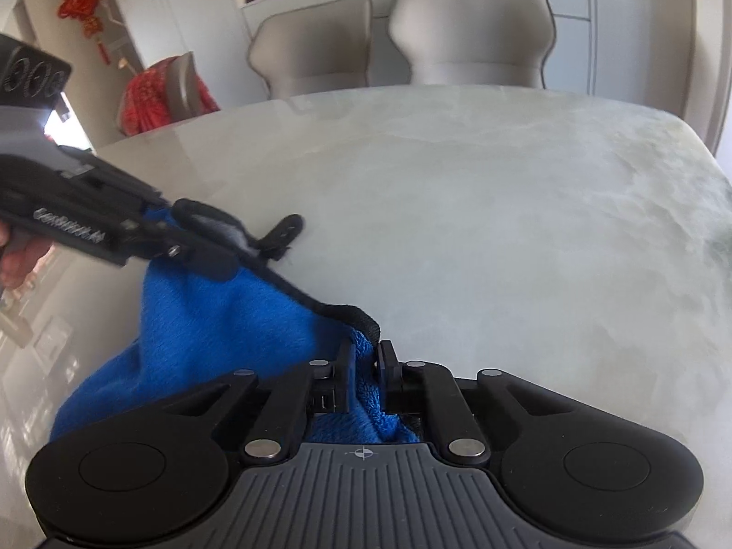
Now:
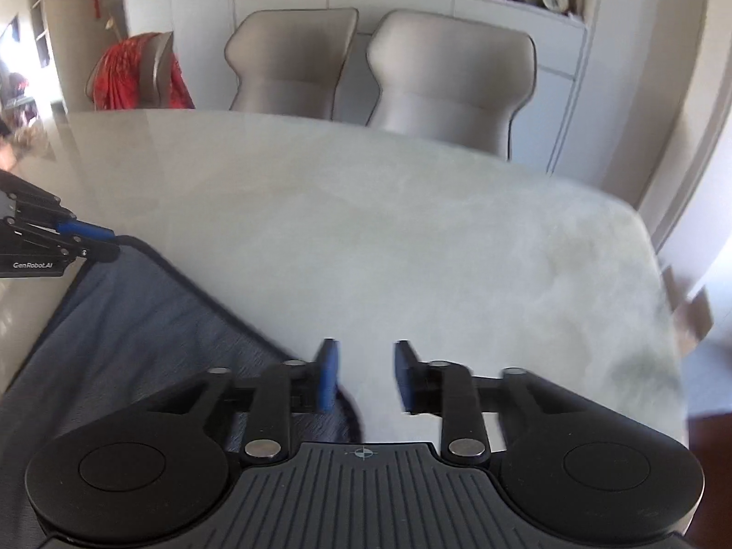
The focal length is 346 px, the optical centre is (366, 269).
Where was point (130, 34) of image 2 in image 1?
[146, 66]
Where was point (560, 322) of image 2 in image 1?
[650, 209]
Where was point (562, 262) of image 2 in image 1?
[634, 161]
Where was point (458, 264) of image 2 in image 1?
[542, 172]
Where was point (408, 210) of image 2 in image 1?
[479, 137]
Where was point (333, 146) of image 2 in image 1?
[387, 102]
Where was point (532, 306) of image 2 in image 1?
[621, 198]
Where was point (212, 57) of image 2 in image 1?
[234, 72]
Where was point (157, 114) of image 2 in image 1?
[198, 119]
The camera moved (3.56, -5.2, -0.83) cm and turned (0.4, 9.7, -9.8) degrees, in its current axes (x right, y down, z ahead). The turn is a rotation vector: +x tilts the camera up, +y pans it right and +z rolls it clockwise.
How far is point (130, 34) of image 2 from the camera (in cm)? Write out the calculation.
In image 1: (146, 66)
Lens distortion: too large to triangulate
Depth ~ 114.1 cm
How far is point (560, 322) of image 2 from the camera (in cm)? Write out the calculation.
In image 1: (650, 209)
Lens distortion: too large to triangulate
Depth ~ 24.2 cm
